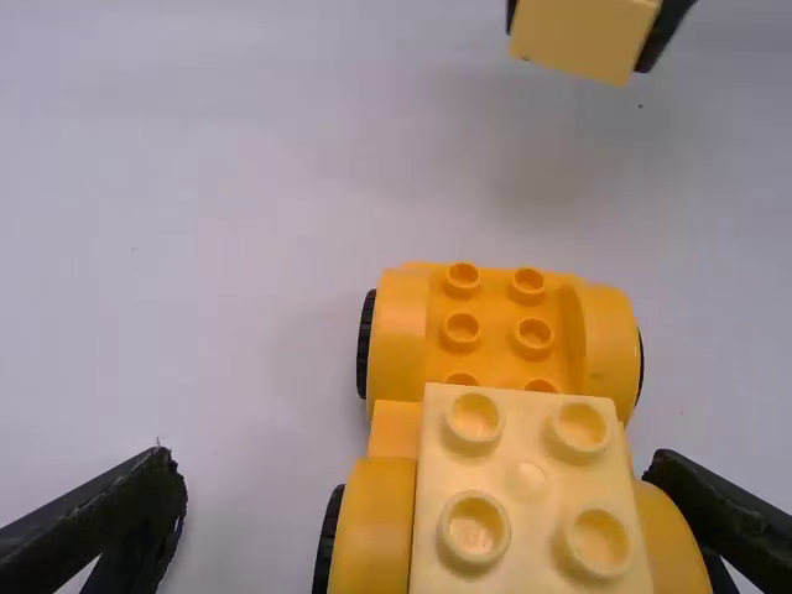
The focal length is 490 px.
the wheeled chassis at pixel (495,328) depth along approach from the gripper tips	3 centimetres.
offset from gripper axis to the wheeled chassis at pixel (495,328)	2 centimetres right / 2 centimetres up.
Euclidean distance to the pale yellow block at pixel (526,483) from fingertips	3 centimetres.
